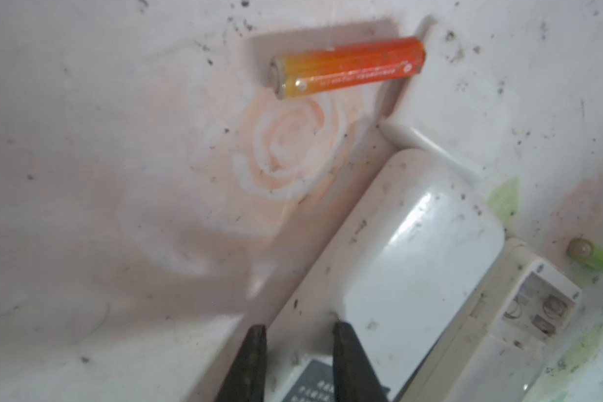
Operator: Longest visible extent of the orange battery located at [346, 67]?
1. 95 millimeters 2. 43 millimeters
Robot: 2
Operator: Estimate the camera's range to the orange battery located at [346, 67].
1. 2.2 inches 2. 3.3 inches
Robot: 2
